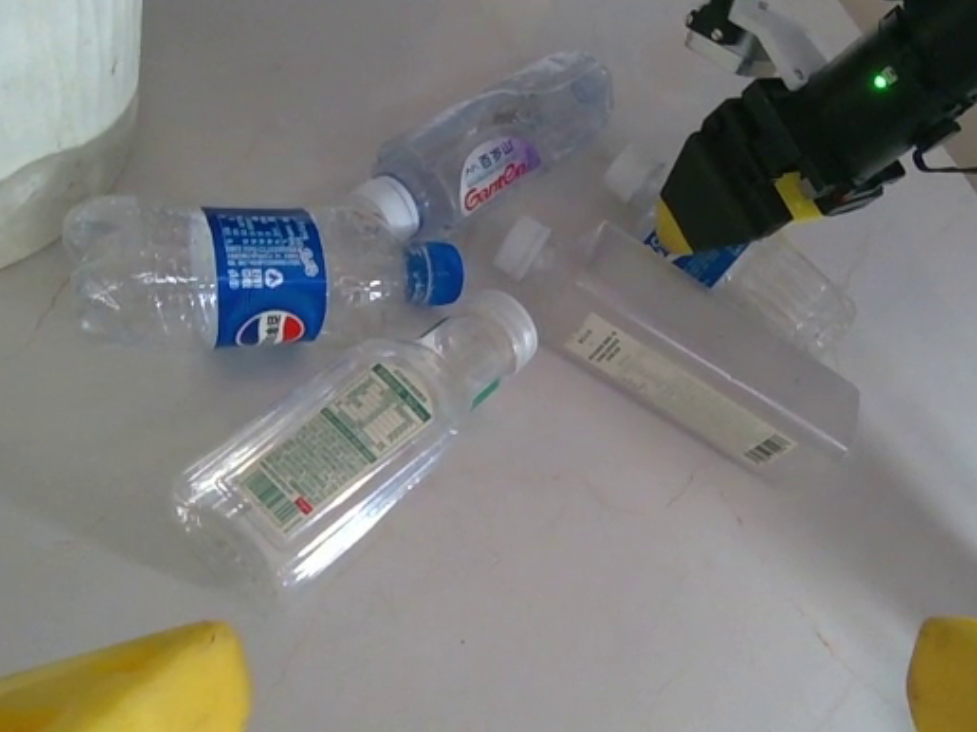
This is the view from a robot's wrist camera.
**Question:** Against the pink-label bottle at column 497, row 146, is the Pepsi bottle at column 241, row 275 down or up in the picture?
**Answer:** Down

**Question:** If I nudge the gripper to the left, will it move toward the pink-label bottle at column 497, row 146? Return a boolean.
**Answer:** True

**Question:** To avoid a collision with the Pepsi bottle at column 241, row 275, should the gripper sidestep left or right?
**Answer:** Right

